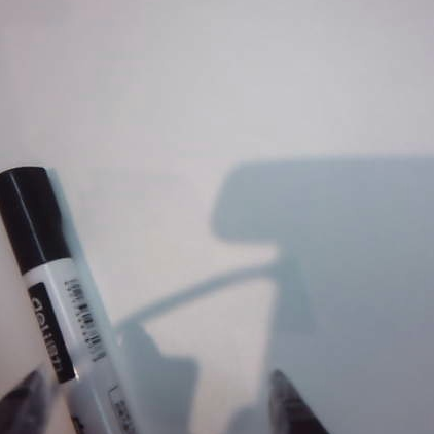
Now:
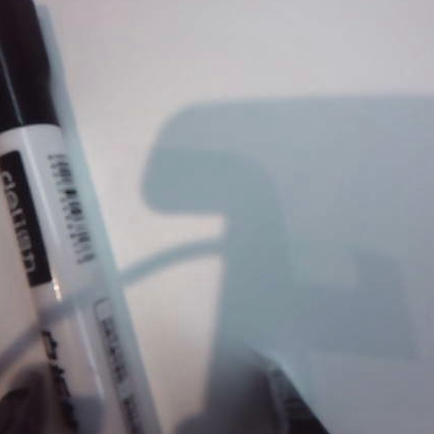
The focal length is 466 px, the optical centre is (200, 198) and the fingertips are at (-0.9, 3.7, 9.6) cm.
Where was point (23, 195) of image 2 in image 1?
[48, 314]
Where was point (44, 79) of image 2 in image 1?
[58, 224]
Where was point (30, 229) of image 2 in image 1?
[55, 339]
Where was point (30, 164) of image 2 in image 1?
[52, 289]
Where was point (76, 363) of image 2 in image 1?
out of view
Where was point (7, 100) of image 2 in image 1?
[33, 245]
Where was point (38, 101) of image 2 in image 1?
[55, 241]
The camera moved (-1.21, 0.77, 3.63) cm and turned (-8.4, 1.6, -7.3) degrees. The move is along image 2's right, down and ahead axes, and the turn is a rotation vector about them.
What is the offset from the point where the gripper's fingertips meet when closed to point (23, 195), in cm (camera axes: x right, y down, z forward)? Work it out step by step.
Same point in image 1: (48, 314)
Lens distortion: small
Corrected for the turn = (48, 314) rotated by (8.4, -1.6, 7.3) degrees = (28, 224)
Shift in y = 224 - 195 = 29 px
Pixels from centre = 224 - 198 = 26 px
Depth = (focal length * move down - pixels from centre * move ahead) / shift = (466 * 0.77 - 26 * 3.63) / 29 = (358.82 - 94.38) / 29 = 264.44 / 29 = 9.1 cm
Right of the camera = (x - centre x) * depth / focal length = (23 - 200) * 9.1 / 466 = -3.5 cm
Down from the camera = (y - centre y) * depth / focal length = (195 - 198) * 9.1 / 466 = -0.1 cm
From the fingertips = (right, down, depth) - fingertips = (-3.5, -0.1, 9.1) - (-0.9, 3.7, 9.6) = (-2.6, -3.8, -0.5) cm
Between the fingers? no
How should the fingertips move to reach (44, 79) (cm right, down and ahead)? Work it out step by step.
Same point in image 1: (58, 224)
Lens distortion: small
Corrected for the turn = (58, 224) rotated by (8.4, -1.6, 7.3) degrees = (45, 136)
Shift in y = 136 - 79 = 57 px
Pixels from centre = 136 - 198 = -62 px
Depth = (focal length * move down - pixels from centre * move ahead) / shift = (466 * 0.77 - (-62) * 3.63) / 57 = (358.82 - (-225.06)) / 57 = 583.88 / 57 = 10.2 cm
Right of the camera = (x - centre x) * depth / focal length = (44 - 200) * 10.2 / 466 = -3.4 cm
Down from the camera = (y - centre y) * depth / focal length = (79 - 198) * 10.2 / 466 = -2.6 cm
From the fingertips = (right, down, depth) - fingertips = (-3.4, -2.6, 10.2) - (-0.9, 3.7, 9.6) = (-2.5, -6.3, 0.6) cm
Between the fingers? no
